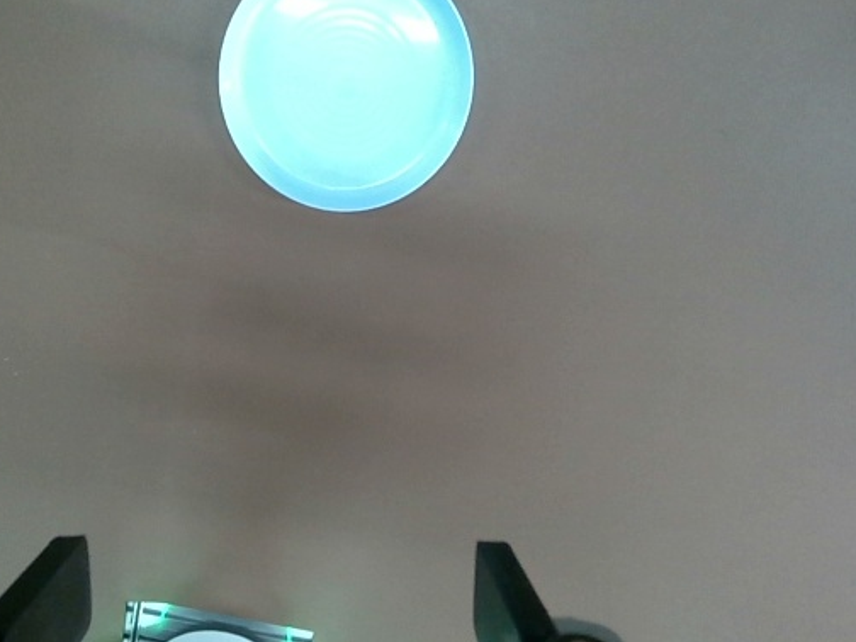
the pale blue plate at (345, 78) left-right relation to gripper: right
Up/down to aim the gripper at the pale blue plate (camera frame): up
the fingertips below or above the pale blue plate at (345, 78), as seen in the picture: below
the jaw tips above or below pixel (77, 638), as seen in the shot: above
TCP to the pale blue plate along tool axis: 352 mm
